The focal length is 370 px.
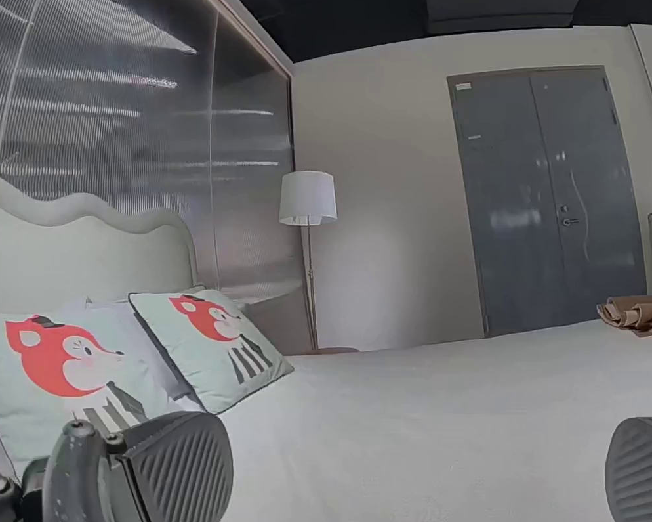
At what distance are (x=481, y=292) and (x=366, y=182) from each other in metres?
1.28

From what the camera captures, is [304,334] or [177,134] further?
[304,334]

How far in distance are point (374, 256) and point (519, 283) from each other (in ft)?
3.87

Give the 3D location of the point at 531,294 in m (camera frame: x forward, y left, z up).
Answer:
(2.594, -1.587, -0.280)

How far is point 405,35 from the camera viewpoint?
288.3 centimetres

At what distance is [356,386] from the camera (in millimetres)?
977

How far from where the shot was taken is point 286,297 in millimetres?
2696

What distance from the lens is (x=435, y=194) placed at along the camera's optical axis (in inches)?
110.92

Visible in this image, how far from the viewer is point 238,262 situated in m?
2.18

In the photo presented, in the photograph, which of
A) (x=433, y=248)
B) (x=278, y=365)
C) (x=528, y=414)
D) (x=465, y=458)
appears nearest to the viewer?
(x=465, y=458)

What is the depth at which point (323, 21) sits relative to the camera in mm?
3158

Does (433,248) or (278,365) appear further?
(433,248)

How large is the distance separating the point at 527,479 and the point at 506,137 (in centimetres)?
285.2

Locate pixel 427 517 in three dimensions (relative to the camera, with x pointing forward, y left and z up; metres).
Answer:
(0.370, -0.102, -0.311)

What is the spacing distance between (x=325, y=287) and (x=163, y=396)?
2395 millimetres

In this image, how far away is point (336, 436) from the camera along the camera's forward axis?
2.190ft

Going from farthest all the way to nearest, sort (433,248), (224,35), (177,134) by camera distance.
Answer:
(433,248)
(224,35)
(177,134)

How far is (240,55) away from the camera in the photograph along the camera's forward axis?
2.39 meters

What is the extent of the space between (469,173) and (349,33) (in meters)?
1.76

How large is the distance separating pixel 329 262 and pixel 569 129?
2295mm

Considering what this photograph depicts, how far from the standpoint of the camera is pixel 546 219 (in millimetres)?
2548

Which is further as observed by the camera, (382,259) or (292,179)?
(382,259)

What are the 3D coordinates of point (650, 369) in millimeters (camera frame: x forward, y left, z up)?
(557, -665, -250)
